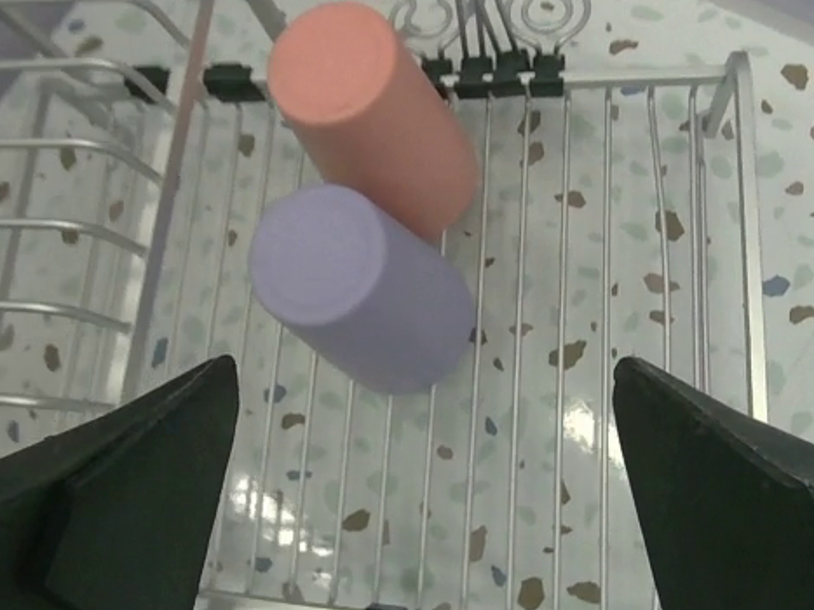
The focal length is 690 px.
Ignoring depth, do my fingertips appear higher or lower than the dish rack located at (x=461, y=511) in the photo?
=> Higher
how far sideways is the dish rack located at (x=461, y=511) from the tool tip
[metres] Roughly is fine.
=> 0.02m right
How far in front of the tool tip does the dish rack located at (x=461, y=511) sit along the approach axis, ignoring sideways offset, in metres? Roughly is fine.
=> 0.08m
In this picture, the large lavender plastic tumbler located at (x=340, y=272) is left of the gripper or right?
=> Left
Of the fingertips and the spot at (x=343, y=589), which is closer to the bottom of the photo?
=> The spot at (x=343, y=589)
